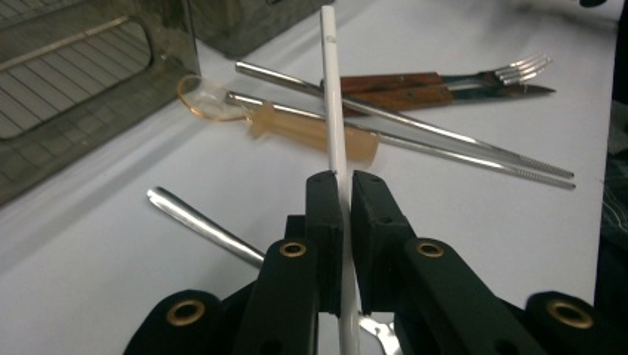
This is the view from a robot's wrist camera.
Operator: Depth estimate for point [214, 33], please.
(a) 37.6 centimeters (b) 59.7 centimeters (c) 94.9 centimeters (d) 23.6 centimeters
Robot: (d) 23.6 centimeters
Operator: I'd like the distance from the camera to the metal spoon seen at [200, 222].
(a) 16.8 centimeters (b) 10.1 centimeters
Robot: (a) 16.8 centimeters
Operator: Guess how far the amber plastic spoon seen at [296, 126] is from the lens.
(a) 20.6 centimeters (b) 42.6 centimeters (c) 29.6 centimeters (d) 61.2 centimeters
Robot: (a) 20.6 centimeters
